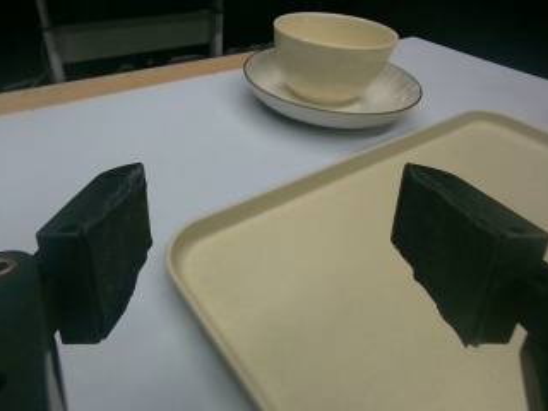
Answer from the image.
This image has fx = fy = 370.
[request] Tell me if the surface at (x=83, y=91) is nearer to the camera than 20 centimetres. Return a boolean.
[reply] false
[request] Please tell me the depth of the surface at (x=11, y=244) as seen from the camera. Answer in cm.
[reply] 20.9 centimetres
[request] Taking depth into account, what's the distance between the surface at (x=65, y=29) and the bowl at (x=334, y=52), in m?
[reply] 1.487 metres
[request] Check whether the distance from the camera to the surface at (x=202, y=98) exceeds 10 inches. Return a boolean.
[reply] true
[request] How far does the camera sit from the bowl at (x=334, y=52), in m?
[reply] 0.325 metres
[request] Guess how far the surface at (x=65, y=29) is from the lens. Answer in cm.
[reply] 139.4 centimetres
